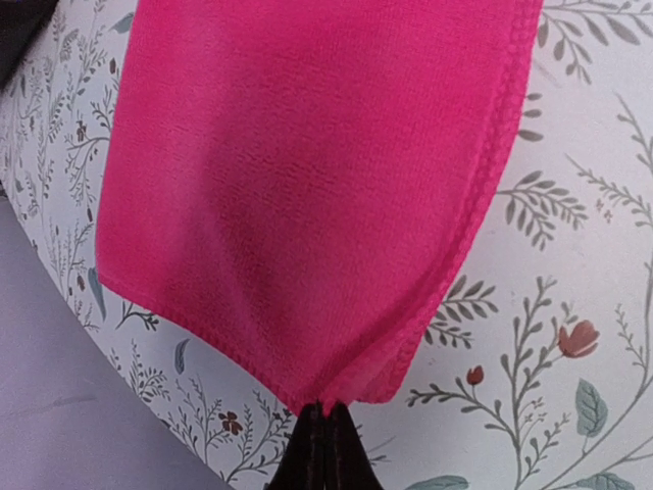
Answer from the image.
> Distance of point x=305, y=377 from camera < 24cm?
yes
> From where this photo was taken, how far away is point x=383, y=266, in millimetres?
approx. 97mm
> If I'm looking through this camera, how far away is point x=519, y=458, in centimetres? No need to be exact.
approx. 9cm
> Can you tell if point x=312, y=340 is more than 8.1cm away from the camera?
yes
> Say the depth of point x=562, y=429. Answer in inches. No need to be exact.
approx. 3in
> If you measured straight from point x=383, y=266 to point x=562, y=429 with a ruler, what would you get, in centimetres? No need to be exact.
approx. 8cm
